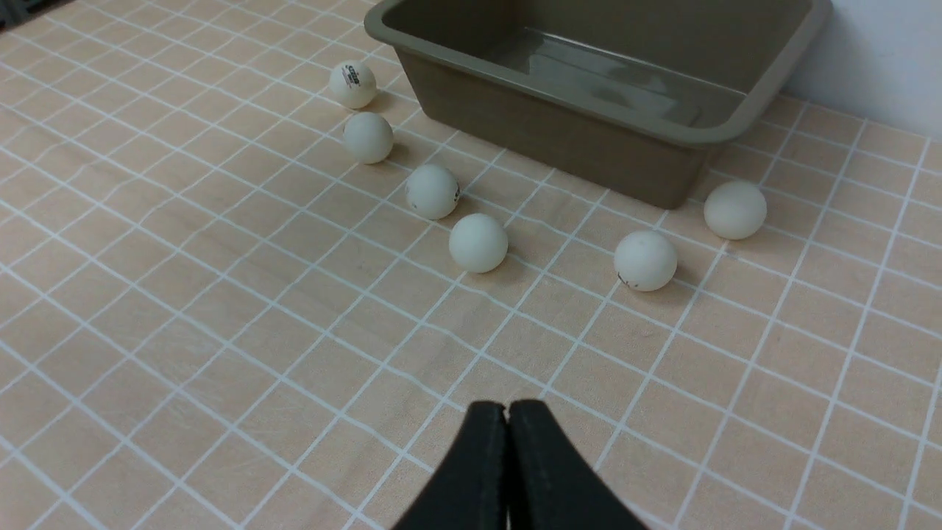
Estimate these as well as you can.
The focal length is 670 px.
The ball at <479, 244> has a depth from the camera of 43.7 centimetres.
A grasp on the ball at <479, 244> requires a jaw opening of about 3.9 centimetres.
